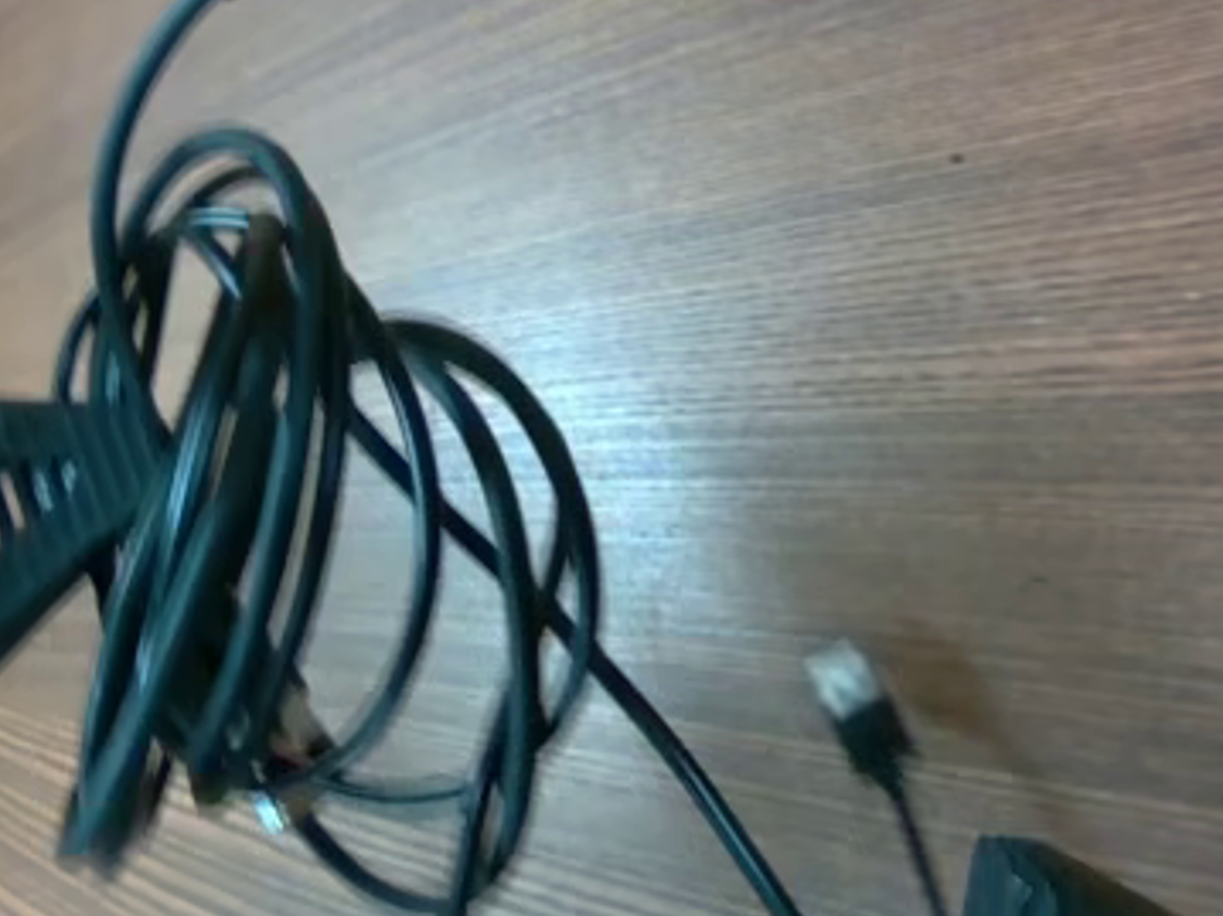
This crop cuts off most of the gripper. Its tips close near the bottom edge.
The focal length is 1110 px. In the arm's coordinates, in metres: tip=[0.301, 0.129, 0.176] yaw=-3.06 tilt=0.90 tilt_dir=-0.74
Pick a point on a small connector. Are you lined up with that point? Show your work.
Small connector: at (849, 686)
Going straight down, the gripper lands at: (1027, 771)
Offset right in the image ≈ -0.039 m
Offset up in the image ≈ 0.017 m
Image right, in the arm's axes = (cos(yaw), sin(yaw)) = (cos(-3.06), sin(-3.06)) = (-0.997, -0.082)
Image up, in the arm's axes = (-sin(yaw), cos(yaw)) = (0.082, -0.997)
Move = offset right × image right + offset up × image up = -0.039 × (-0.997, -0.082) + 0.017 × (0.082, -0.997) = (0.040, -0.014) m
Goal = tip + move = (0.301, 0.129) + (0.040, -0.014) = (0.341, 0.115) m
Length of the move = √(0.040² + (-0.014)²) = 0.042 m
Lined up (within 0.02 m)? 0.042 ≥ 0.02, so no
